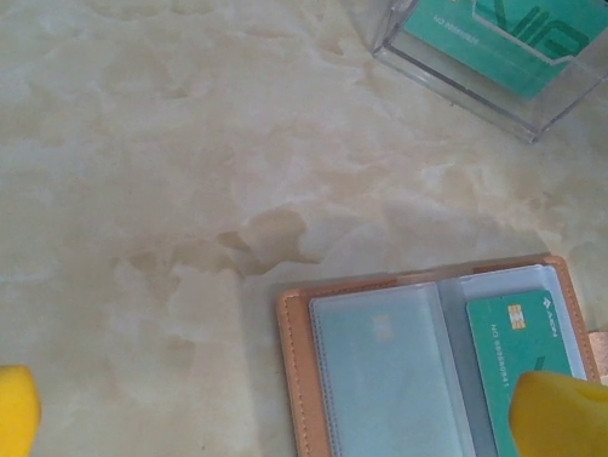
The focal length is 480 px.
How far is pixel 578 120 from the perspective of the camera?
0.295m

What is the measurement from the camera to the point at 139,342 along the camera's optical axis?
0.177 metres

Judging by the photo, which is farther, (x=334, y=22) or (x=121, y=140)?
(x=334, y=22)

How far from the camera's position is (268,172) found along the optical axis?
21.4 centimetres

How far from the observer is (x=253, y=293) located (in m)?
0.198

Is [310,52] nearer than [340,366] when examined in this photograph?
No

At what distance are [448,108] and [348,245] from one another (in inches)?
4.01

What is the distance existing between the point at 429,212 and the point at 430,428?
98mm

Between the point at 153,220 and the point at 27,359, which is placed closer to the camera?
the point at 27,359

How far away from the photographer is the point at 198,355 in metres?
0.184

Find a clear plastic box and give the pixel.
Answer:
[509,27]

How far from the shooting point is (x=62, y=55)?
7.62 inches

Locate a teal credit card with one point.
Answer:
(520, 367)

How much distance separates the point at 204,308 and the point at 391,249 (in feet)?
0.301

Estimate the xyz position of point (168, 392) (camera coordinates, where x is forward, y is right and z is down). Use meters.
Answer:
(0.177, -0.051, 0.061)

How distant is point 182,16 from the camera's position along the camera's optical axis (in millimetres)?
218

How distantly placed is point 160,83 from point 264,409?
0.145 metres

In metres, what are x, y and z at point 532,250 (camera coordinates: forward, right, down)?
(0.256, 0.119, 0.011)

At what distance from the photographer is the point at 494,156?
26.4 cm
